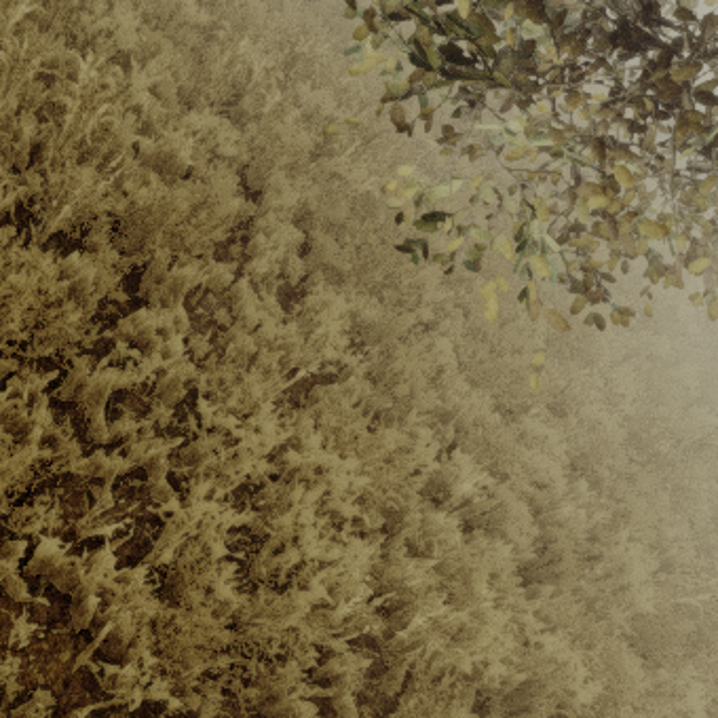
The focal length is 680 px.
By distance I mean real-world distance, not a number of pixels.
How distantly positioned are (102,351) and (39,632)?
5.49ft

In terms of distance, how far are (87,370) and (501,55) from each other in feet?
11.4

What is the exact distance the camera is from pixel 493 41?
12.9ft

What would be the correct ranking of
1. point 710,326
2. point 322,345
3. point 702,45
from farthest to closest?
1. point 710,326
2. point 322,345
3. point 702,45

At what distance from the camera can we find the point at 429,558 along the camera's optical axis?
16.7ft

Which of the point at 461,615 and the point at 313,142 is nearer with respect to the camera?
the point at 461,615

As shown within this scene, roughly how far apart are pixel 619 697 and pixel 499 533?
1.28 m

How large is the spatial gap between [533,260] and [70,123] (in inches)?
122

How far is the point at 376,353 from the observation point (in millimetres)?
5960

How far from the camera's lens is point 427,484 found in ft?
18.4

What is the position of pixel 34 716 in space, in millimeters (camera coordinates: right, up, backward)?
(-1306, -1426, -2659)

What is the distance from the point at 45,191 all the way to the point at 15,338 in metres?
1.44

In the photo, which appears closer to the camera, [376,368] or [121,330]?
[121,330]

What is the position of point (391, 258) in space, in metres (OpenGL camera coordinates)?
(0.25, 0.91, -6.06)

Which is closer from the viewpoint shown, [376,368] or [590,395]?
[376,368]

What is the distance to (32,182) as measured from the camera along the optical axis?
388 cm

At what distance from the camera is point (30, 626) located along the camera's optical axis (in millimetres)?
2958

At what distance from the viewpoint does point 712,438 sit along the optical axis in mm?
8939

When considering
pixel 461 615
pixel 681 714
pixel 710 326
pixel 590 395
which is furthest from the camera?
pixel 710 326

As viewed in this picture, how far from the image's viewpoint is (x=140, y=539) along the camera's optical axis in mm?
3676

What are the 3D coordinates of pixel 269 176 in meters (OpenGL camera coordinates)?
(-0.85, 1.71, -6.09)

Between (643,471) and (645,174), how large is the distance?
4108 mm

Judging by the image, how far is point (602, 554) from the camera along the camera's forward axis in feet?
21.6
